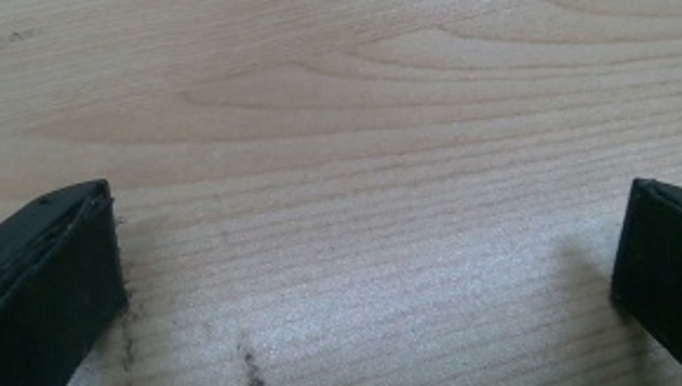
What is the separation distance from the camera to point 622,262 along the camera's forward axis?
9.3cm

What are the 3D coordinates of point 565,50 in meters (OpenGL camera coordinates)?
(0.053, 0.034, -0.123)

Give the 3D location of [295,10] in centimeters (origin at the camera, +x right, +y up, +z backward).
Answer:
(-1.2, 4.5, -12.5)

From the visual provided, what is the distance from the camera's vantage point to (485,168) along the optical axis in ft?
0.359

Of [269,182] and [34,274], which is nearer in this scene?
[34,274]

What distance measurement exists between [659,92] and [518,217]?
0.048 meters

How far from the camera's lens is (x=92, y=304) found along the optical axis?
0.247 feet

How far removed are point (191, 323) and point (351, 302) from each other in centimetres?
3.0

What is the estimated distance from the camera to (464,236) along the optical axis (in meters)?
0.103

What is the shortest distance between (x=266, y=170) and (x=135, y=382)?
0.047 m

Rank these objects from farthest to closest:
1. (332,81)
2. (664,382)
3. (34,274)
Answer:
1. (332,81)
2. (664,382)
3. (34,274)

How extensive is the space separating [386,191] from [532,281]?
33mm

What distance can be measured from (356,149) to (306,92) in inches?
0.71

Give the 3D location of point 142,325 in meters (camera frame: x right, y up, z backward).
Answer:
(-0.037, -0.025, -0.093)

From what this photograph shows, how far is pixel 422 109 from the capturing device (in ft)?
0.376

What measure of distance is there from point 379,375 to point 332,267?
0.021 meters

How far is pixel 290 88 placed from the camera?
4.55 inches

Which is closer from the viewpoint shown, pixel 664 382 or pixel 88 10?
pixel 664 382

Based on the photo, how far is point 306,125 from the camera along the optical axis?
112 mm

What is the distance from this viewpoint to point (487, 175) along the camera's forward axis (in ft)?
0.357

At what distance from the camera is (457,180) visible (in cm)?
10.8

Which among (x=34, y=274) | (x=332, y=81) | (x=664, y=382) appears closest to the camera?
(x=34, y=274)
